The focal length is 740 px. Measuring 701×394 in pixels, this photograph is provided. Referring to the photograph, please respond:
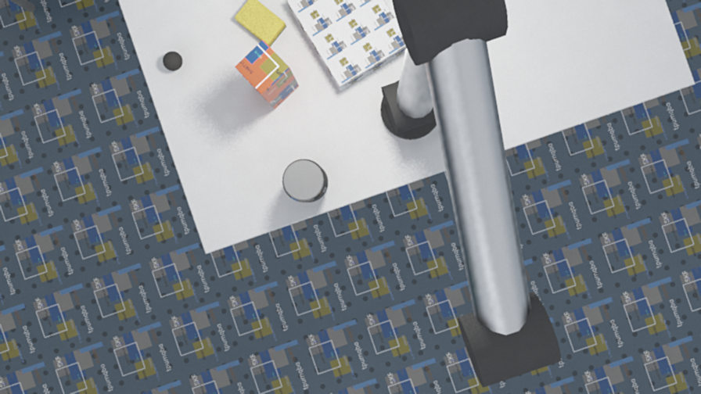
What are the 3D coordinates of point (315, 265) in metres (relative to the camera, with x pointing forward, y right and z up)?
(2.412, -0.114, -0.224)

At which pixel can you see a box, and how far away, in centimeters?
[267,74], 130.2 centimeters

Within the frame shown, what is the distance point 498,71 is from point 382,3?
0.901 feet

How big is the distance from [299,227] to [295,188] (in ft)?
3.459

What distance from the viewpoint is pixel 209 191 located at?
1.511 meters

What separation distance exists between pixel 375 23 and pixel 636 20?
0.535 metres

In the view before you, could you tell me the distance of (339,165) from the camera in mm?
1508

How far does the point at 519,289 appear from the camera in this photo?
886mm

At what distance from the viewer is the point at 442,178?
7.905 feet

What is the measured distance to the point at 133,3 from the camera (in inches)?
59.75

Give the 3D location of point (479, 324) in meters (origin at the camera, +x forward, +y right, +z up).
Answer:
(0.914, 0.160, -0.157)

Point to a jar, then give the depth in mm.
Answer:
(305, 180), 1368 mm

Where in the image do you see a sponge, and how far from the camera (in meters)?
(260, 21), 1.484 meters

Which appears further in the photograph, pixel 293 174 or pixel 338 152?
pixel 338 152

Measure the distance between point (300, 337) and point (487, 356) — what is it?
157.2 centimetres

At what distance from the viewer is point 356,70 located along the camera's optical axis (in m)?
1.449

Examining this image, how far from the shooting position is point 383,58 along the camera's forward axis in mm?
1448

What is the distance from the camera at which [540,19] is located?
1.505m

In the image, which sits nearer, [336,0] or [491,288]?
[491,288]

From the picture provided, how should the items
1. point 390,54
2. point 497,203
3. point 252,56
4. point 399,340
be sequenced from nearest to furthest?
point 497,203 < point 252,56 < point 390,54 < point 399,340
